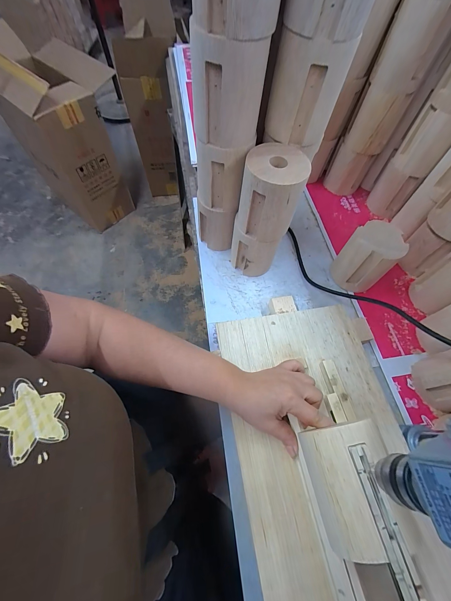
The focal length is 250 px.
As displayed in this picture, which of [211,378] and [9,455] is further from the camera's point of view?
[211,378]

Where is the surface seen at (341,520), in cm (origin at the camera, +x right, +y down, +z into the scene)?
(10.2, 19.4, 22.2)

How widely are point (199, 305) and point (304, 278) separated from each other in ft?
2.53

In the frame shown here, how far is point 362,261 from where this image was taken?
0.40 metres

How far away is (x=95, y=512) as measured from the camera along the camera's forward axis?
0.547 ft

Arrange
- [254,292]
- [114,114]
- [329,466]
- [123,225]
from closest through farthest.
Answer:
[329,466] → [254,292] → [123,225] → [114,114]

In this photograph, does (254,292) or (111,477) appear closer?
(111,477)

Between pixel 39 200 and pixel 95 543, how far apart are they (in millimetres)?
1779

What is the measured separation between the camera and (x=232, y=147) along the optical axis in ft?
1.05

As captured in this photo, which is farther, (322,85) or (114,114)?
(114,114)

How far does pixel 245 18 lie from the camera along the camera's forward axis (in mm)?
224

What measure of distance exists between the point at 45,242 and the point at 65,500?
5.095 feet

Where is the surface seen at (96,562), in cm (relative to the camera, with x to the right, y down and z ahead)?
(-7.9, 16.2, 15.6)

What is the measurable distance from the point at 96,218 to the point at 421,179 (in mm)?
1420

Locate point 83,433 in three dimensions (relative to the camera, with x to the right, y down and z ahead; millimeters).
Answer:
(-102, 96, 181)

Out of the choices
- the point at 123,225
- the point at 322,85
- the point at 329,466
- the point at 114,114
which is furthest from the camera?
the point at 114,114

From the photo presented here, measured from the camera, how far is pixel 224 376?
0.30 m

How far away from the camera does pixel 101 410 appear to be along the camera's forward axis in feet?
0.67

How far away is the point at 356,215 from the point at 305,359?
375 mm

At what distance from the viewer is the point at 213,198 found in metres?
0.40

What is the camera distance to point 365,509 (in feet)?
0.71

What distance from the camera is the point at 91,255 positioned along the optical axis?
130.1 cm

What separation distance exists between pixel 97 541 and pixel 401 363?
436 millimetres
